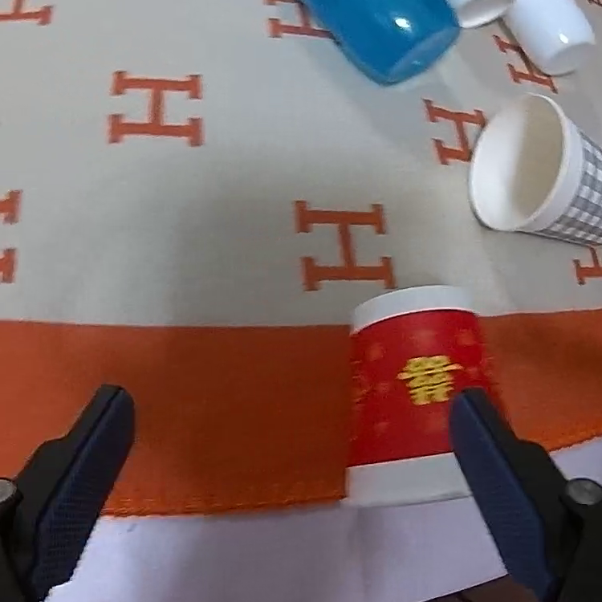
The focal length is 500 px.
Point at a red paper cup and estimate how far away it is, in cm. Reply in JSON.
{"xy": [416, 342], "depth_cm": 17.1}
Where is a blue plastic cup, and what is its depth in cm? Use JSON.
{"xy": [380, 5], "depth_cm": 23.9}
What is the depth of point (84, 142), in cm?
21.9
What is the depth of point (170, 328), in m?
0.204
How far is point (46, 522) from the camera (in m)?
0.068
